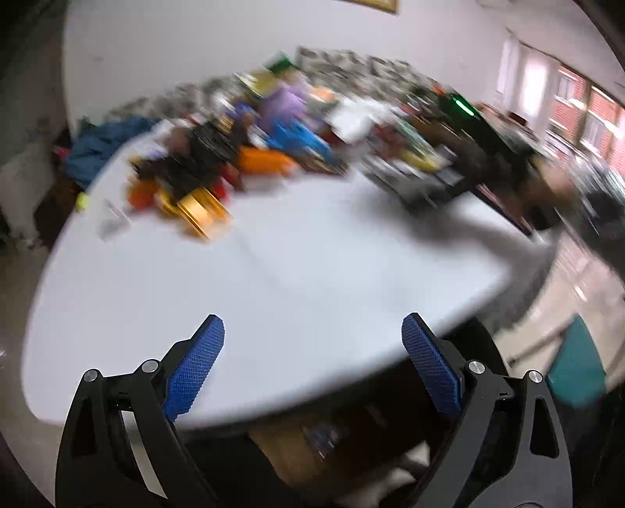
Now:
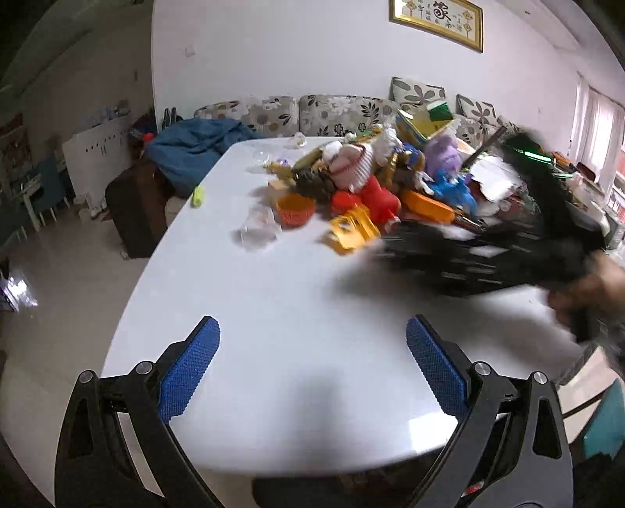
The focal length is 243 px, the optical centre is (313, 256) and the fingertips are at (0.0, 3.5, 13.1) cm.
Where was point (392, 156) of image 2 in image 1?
[224, 118]
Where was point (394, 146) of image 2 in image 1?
[223, 111]
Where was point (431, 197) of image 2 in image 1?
[266, 152]
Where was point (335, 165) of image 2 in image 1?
[173, 146]
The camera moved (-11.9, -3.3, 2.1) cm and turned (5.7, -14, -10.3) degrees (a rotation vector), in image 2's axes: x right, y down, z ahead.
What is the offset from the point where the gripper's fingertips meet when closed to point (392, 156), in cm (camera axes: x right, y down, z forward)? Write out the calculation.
Same point in image 1: (224, 118)
Lens distortion: too large to triangulate
Depth by eye ≈ 28.0 cm
Right of the camera ≈ 10.1 cm
Down from the camera ≈ -12.7 cm
From the fingertips = (right, down, depth) - fingertips = (10.1, -12.7, 28.0) - (0.0, 3.5, 13.1) = (10.1, -16.2, 14.9) cm
Between the fingers? no
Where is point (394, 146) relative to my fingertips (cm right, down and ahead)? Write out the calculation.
Same point in image 1: (223, 111)
Lens distortion: too large to triangulate
Depth by eye ≈ 27.6 cm
Right of the camera ≈ 10.4 cm
Down from the camera ≈ -14.1 cm
From the fingertips = (right, down, depth) - fingertips = (10.4, -14.1, 27.6) - (0.0, 3.5, 13.1) = (10.4, -17.6, 14.5) cm
Between the fingers? no
